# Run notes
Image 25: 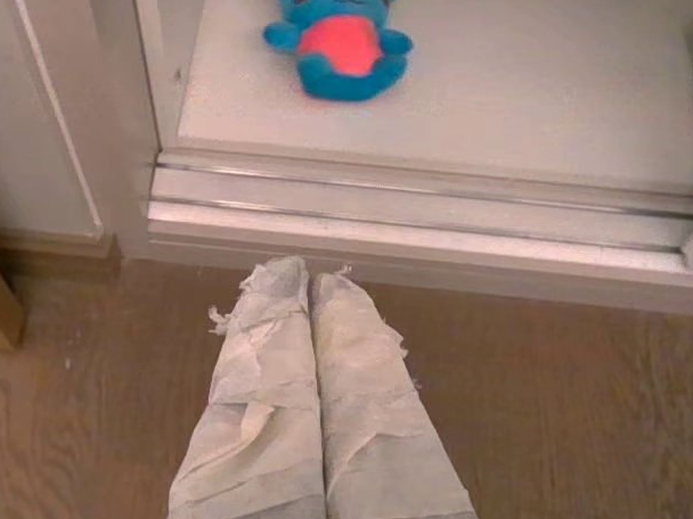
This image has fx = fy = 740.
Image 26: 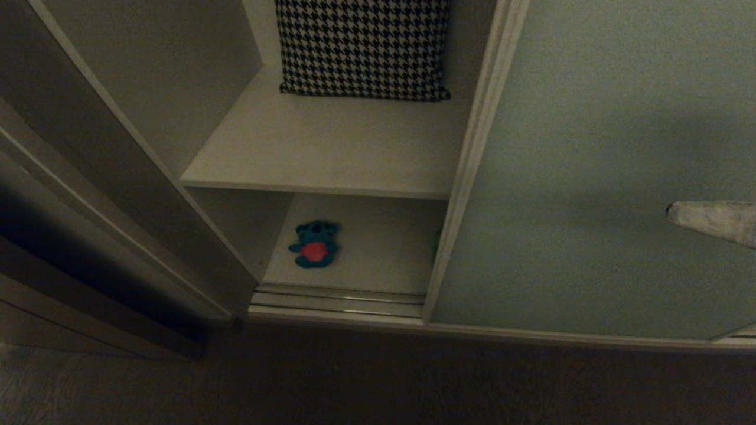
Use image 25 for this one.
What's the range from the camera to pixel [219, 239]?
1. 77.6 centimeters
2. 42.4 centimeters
1.
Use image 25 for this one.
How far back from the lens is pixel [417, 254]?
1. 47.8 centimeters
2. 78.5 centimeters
2.
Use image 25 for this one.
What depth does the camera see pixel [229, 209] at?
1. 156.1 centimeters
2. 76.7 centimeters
2.
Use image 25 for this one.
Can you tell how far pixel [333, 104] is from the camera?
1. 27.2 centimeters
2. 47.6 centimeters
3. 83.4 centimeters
3.
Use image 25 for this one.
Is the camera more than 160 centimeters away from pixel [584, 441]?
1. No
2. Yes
1.
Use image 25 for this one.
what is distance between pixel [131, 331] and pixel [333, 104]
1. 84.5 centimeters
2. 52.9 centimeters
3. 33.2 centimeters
3.
